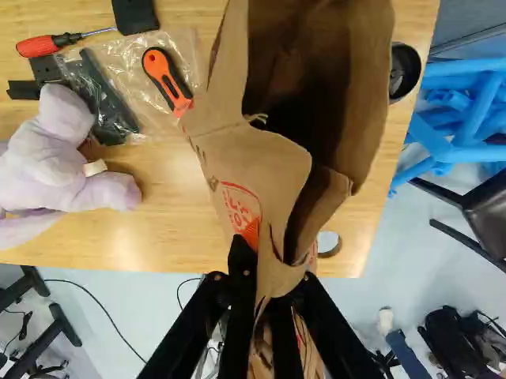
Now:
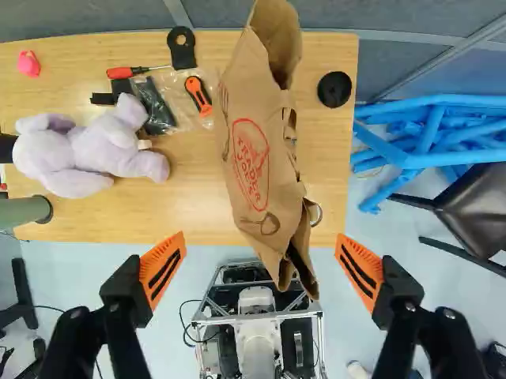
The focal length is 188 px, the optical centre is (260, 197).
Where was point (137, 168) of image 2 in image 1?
[90, 203]
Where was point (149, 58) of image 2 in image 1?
[79, 14]
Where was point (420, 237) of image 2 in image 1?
[431, 219]
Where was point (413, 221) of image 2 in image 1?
[429, 204]
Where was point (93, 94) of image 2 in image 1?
[10, 83]
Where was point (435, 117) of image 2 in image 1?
[490, 91]
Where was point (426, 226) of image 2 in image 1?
[441, 209]
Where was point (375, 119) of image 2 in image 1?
hidden
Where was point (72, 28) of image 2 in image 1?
out of view
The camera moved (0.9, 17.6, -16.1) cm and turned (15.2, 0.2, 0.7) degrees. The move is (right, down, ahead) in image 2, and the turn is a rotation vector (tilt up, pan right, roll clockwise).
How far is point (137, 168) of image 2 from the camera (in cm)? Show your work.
Same point in image 1: (90, 203)
Lens distortion: small
With the camera's turn undone = (90, 203) rotated by (-15.2, -0.2, -0.7) degrees = (81, 257)
Shift in y = 257 - 168 = 89 px
Pixels from centre = 257 - 197 = 60 px
Depth = (focal length * move down - pixels from centre * move ahead) / shift = (188 * 17.6 - 60 * (-16.1)) / 89 = (3308.8 - (-966)) / 89 = 4274.8 / 89 = 48.0 cm
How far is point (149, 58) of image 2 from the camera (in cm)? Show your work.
Same point in image 1: (79, 14)
Lens distortion: too large to triangulate
Depth ≈ 50.7 cm
